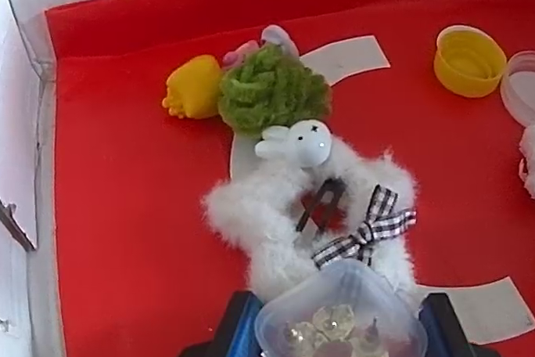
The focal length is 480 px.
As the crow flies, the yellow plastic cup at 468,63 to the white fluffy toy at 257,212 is 11 cm.
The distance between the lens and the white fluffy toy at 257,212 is 13 cm.
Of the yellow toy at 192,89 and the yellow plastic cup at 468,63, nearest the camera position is the yellow toy.
